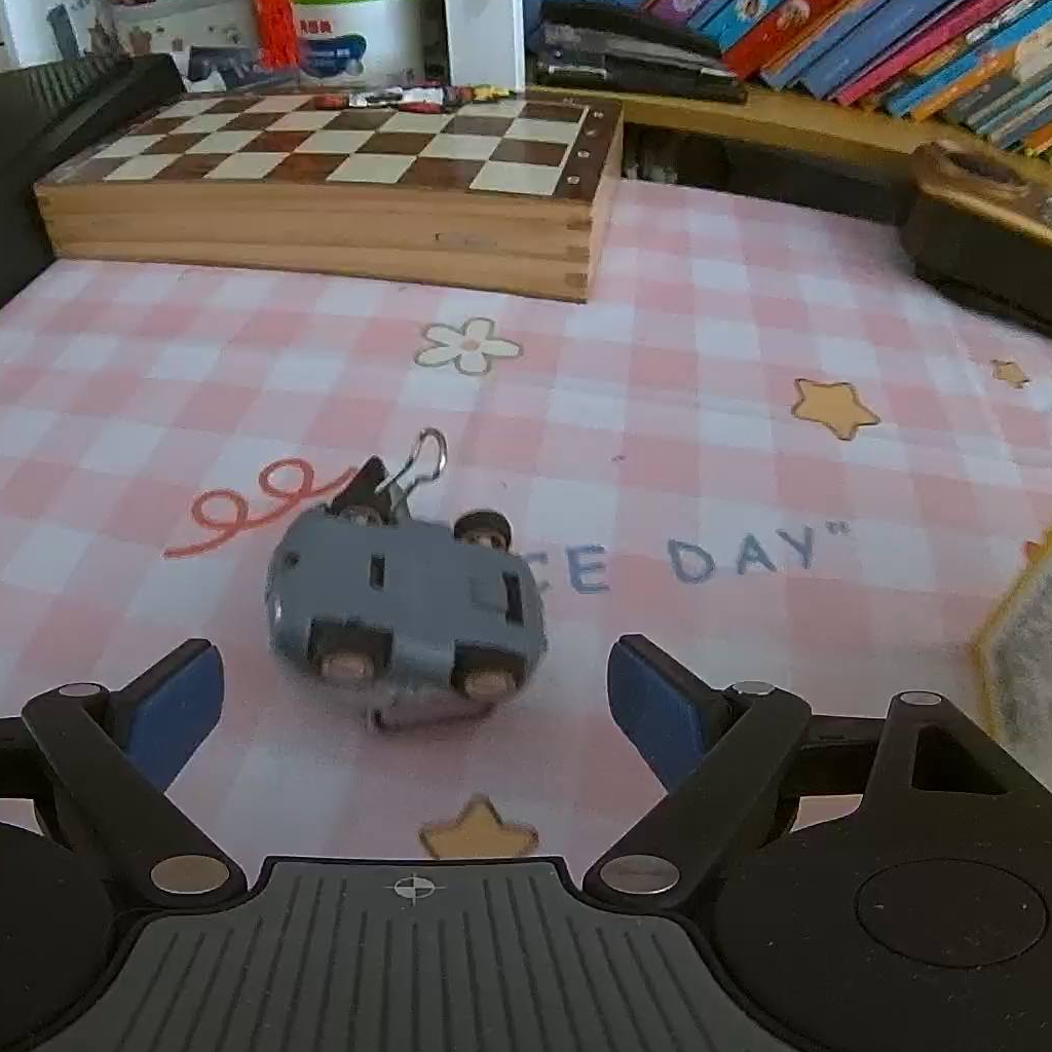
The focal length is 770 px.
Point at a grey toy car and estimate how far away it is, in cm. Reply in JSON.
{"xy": [412, 615], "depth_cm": 15.3}
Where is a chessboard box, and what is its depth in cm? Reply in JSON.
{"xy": [218, 180], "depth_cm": 32.2}
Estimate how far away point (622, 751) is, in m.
0.171
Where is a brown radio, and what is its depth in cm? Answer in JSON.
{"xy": [1028, 254], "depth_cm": 26.4}
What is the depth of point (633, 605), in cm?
20.2
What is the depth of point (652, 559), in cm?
21.3
